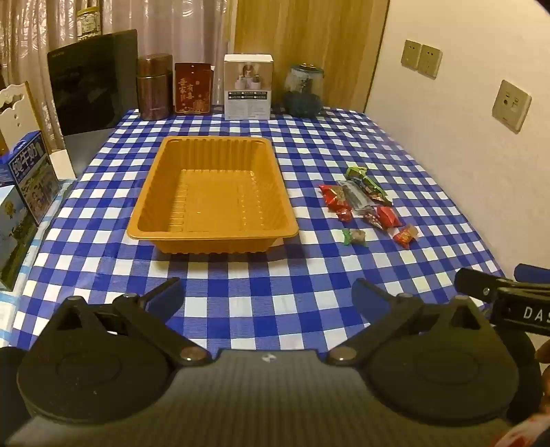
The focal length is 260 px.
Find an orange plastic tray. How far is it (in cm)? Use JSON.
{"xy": [212, 194], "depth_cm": 45.7}
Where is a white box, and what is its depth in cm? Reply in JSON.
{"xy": [247, 73], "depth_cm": 62.0}
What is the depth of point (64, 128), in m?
0.768
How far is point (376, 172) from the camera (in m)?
0.572
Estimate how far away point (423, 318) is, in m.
0.072
